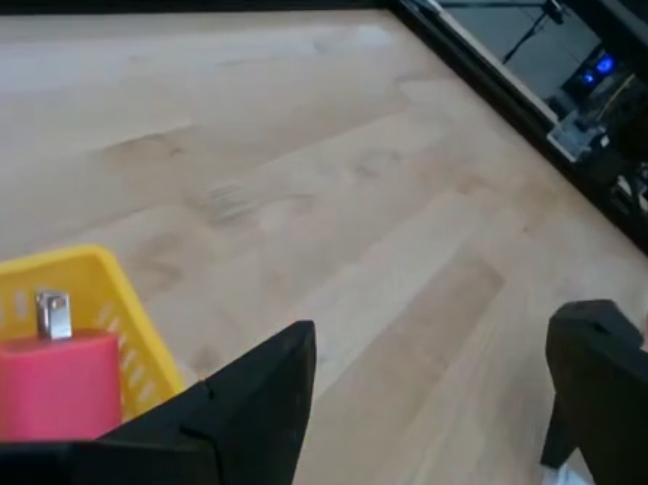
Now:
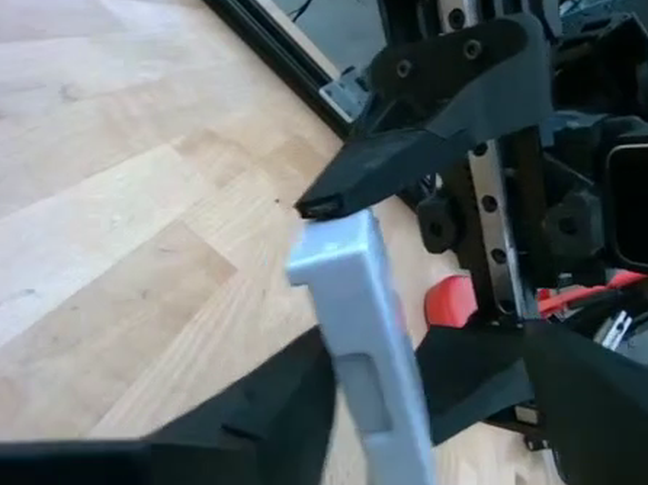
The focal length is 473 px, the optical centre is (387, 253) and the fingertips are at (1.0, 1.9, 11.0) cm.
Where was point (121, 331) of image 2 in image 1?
[446, 318]
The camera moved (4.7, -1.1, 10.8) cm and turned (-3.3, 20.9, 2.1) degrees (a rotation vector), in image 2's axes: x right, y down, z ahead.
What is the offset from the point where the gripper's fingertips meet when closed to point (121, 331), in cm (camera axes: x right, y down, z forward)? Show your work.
Same point in image 1: (446, 318)
Lens distortion: small
With the camera's turn undone = (446, 318) rotated by (3.3, -20.9, -2.1) degrees = (273, 292)
Parallax in x = 273 - 121 = 152 px
Pixels from centre = 273 - 387 = -114 px
Depth = (focal length · move right - pixels from centre · move ahead) / parallax = (473 · 4.7 - (-114) · 10.8) / 152 = (2223.1 - (-1231.2)) / 152 = 3454.3 / 152 = 22.7 cm
Right of the camera = (x - centre x) · depth / focal length = (121 - 387) · 22.7 / 473 = -12.8 cm
Down from the camera = (y - centre y) · depth / focal length = (331 - 253) · 22.7 / 473 = 3.7 cm
From the fingertips = (right, down, depth) - fingertips = (-12.8, 3.7, 22.7) - (1.0, 1.9, 11.0) = (-13.8, 1.8, 11.7) cm
Between the fingers? no
